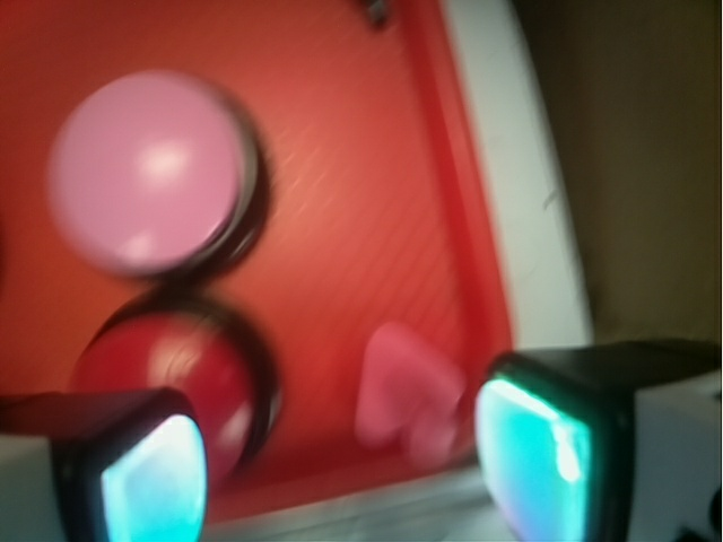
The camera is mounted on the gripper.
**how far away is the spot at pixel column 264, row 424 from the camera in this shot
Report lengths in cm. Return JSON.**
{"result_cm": 14.4}

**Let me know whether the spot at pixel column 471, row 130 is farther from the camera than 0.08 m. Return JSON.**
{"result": true}

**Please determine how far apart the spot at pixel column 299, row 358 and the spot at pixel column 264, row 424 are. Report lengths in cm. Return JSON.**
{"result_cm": 3.1}

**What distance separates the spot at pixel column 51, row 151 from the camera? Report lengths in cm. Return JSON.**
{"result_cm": 15.7}

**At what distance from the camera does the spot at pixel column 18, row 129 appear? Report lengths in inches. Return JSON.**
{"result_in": 6.1}

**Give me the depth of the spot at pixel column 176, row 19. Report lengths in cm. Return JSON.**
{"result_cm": 15.9}

